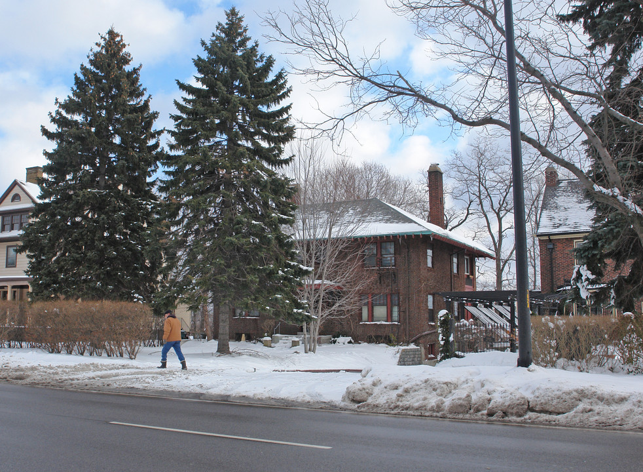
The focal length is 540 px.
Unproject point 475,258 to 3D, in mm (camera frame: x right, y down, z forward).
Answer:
(11582, 1697, 40469)

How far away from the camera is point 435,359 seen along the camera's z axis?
781 inches

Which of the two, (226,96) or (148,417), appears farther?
(226,96)

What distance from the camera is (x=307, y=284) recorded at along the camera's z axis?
25.5 m

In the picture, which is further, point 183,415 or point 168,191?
point 168,191

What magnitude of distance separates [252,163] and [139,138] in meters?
9.34

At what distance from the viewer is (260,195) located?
21.7 metres

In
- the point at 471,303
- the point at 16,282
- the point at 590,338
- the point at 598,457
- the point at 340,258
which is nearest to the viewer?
the point at 598,457

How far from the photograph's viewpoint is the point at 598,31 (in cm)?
1399

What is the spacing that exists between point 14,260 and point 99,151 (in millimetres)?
20639

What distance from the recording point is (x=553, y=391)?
9156mm

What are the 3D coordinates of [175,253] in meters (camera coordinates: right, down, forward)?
(-6.09, 0.72, 22.44)

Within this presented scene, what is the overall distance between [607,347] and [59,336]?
17106 millimetres

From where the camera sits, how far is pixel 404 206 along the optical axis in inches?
2004

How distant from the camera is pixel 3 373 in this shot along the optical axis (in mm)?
15156

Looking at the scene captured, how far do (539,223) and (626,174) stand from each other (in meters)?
18.9

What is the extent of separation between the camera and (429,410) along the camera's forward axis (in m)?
9.53

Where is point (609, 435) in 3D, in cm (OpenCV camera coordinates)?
(405, 281, 759)

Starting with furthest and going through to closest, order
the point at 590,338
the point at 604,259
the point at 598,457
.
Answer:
the point at 604,259 → the point at 590,338 → the point at 598,457

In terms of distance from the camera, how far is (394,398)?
33.2ft

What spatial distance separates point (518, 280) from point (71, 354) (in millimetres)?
15355

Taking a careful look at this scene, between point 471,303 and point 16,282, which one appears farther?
point 16,282

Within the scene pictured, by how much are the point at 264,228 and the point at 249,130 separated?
467 centimetres
